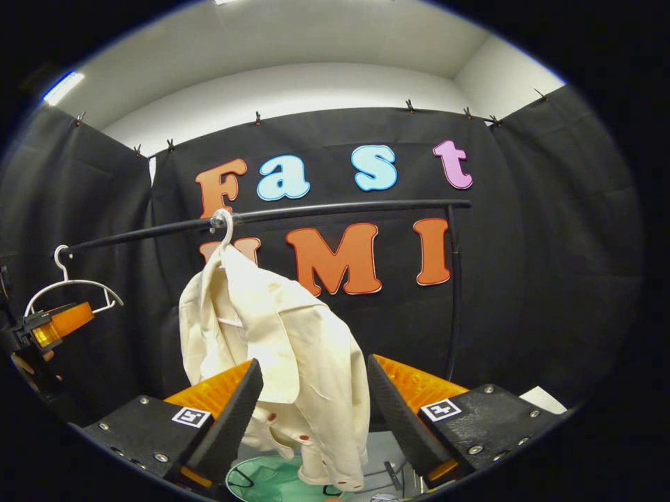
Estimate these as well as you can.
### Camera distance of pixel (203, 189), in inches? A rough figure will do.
38 inches

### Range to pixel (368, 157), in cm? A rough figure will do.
96 centimeters

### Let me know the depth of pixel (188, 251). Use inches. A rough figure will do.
38 inches

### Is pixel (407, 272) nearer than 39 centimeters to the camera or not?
no

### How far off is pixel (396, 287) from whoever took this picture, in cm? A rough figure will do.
96 centimeters

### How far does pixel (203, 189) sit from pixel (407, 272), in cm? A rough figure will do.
110 centimeters

